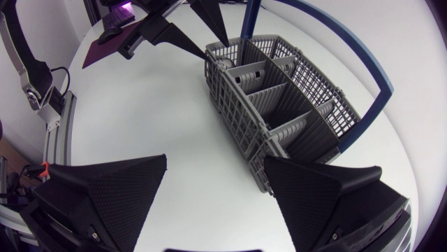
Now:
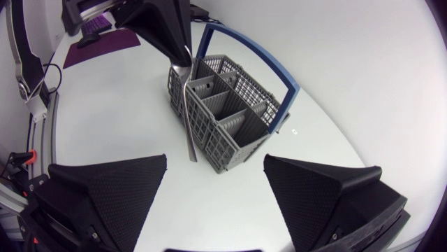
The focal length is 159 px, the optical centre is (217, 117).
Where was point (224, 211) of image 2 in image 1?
[265, 243]
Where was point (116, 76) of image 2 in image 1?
[138, 70]
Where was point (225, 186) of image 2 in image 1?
[271, 212]
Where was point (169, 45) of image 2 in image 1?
moved
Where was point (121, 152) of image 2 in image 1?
hidden
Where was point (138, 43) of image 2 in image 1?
hidden
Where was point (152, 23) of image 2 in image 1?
moved
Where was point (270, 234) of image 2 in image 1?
out of view
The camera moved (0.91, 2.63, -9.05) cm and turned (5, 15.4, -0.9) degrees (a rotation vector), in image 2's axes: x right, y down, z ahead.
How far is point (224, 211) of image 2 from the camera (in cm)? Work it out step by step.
Match in image 1: (265, 243)
Lens distortion: too large to triangulate
Estimated depth ~ 25.9 cm
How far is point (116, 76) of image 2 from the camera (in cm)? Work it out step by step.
Match in image 1: (138, 70)
Lens distortion: too large to triangulate
Estimated depth ~ 40.4 cm
